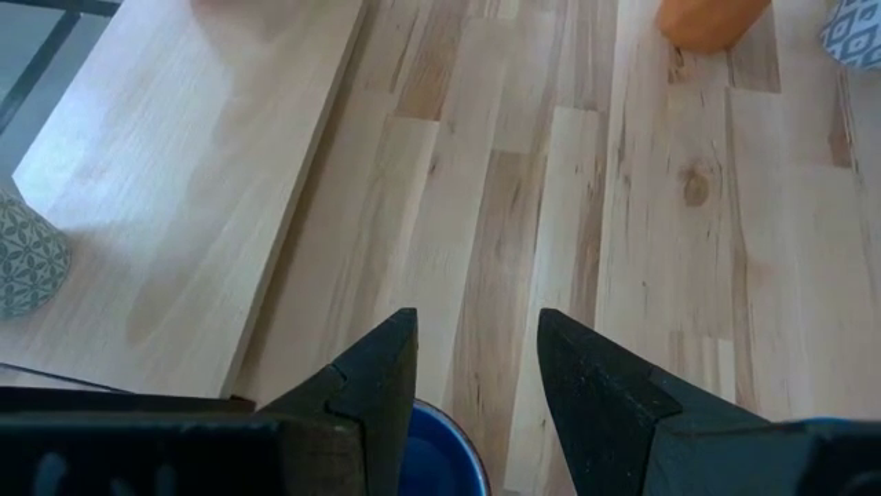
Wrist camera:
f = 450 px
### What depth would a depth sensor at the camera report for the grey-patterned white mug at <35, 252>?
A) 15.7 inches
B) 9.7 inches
B) 9.7 inches

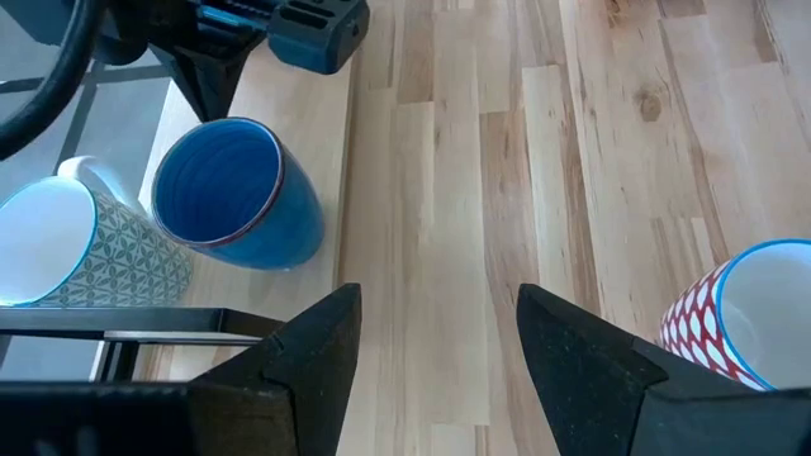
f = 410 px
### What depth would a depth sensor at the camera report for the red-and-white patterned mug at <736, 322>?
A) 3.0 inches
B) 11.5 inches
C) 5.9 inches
B) 11.5 inches

